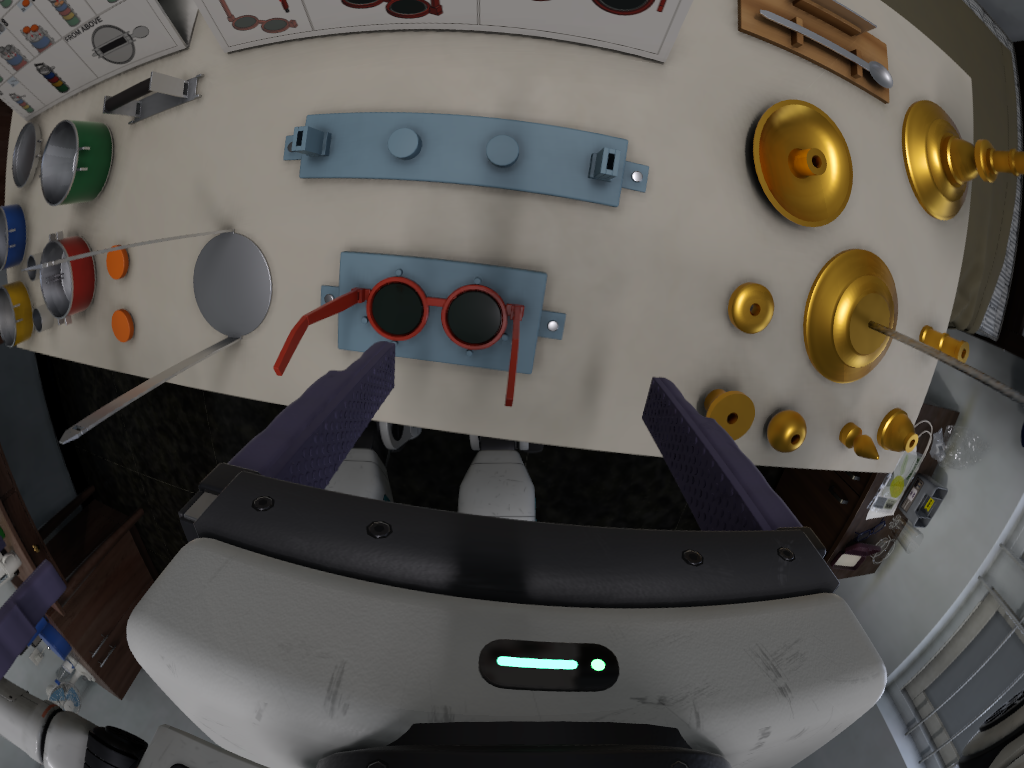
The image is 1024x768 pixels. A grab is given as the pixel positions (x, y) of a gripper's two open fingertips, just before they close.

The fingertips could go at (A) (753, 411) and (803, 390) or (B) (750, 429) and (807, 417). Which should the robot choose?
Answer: B

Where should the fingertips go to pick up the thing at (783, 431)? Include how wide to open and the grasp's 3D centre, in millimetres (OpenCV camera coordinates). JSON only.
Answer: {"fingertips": [[760, 448], [798, 401]], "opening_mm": 66, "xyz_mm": [287, 44, 388]}

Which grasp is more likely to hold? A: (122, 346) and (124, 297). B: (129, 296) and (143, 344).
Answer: A

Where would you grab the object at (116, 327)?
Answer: [[119, 300], [132, 347]]

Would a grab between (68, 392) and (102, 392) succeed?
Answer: No

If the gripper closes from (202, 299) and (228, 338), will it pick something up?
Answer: No

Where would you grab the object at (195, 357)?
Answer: [[86, 397], [108, 432]]

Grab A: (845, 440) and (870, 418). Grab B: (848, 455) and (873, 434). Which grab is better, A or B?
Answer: B

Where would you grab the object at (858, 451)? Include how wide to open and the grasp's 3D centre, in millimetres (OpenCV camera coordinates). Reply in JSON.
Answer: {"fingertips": [[844, 462], [876, 425]], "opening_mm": 59, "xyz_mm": [405, 70, 370]}

